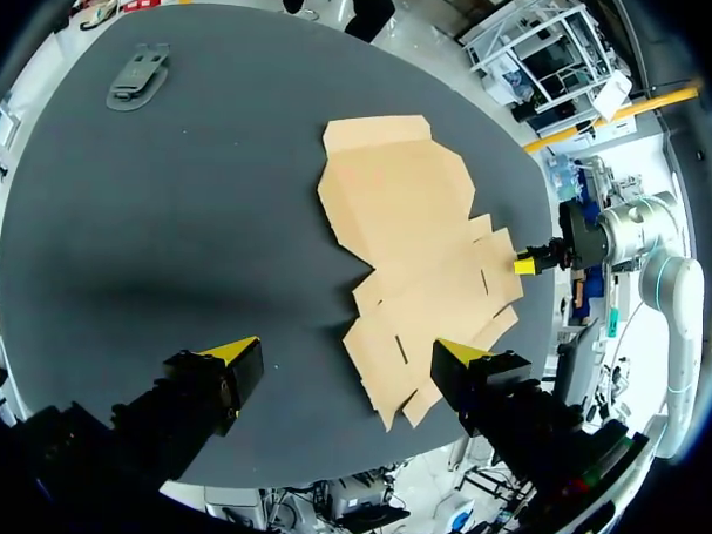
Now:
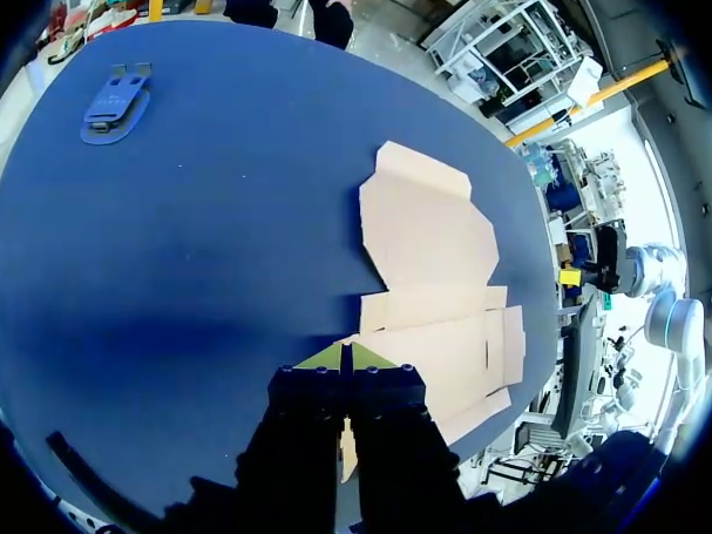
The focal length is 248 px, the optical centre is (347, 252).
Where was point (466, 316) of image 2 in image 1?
[438, 304]
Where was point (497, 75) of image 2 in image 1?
[532, 81]
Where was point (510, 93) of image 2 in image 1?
[544, 100]
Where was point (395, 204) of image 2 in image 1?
[376, 185]
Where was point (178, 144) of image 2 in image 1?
[187, 118]
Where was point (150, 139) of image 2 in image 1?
[165, 112]
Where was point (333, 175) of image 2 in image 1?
[318, 152]
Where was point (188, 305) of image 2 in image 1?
[175, 249]
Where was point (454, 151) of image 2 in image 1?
[455, 144]
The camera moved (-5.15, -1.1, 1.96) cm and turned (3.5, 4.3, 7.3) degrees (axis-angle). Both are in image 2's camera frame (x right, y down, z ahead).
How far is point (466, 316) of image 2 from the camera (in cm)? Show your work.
Match in image 1: (438, 304)
Lens distortion: too large to triangulate
Depth: about 29.7 cm
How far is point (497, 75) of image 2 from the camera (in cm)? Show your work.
Match in image 1: (532, 81)
Lens distortion: too large to triangulate
Depth: about 207.5 cm
